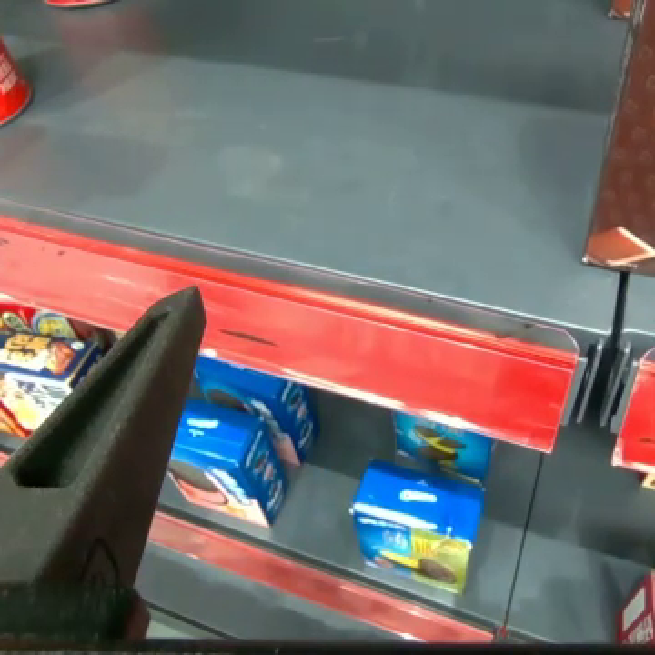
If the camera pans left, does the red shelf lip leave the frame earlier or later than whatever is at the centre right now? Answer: later
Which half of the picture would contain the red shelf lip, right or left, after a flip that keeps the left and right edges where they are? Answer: left
